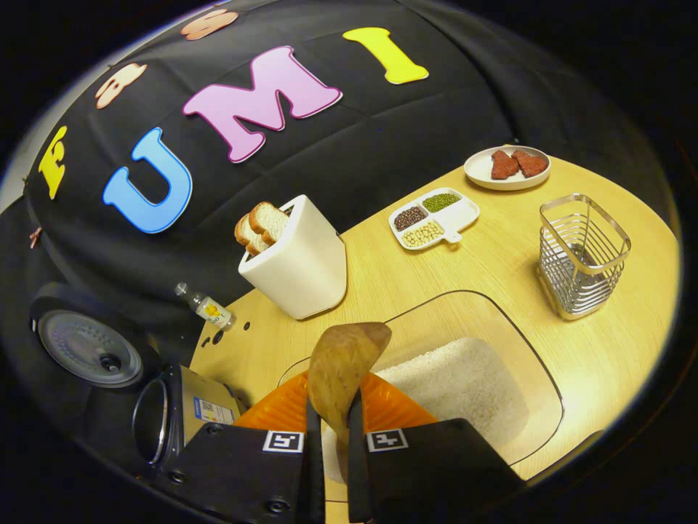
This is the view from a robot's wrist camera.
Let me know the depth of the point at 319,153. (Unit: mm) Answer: 537 millimeters.
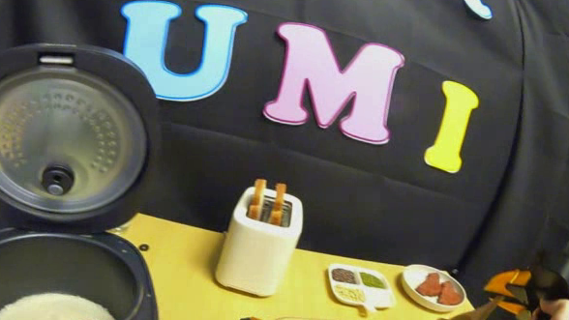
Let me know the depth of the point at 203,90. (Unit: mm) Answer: 717 millimeters.
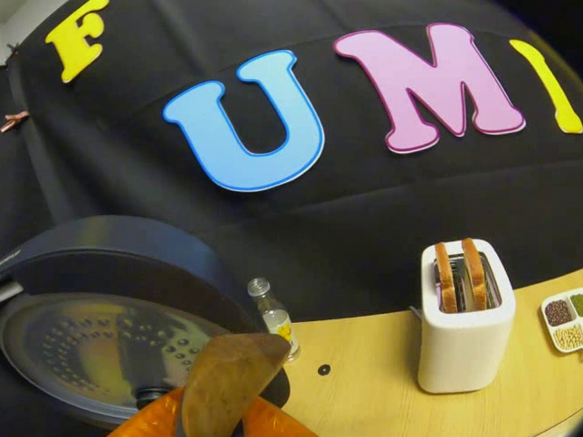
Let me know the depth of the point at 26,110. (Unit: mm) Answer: 531 millimeters.
